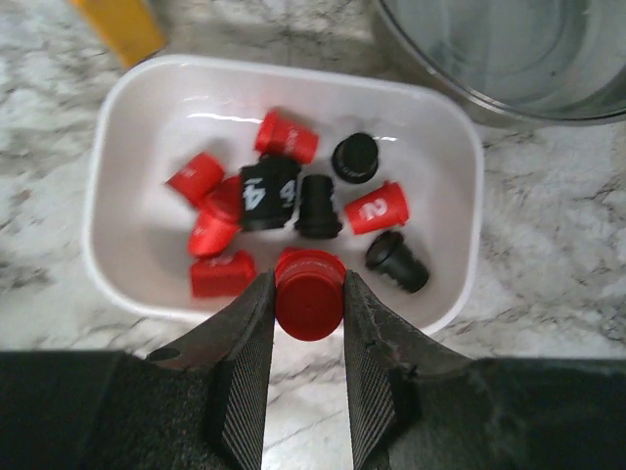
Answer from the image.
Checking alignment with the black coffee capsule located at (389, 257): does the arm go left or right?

Right.

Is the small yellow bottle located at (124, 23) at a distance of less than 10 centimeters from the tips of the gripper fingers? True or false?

False.

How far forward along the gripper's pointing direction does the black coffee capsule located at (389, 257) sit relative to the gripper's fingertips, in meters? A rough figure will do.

0.08 meters.

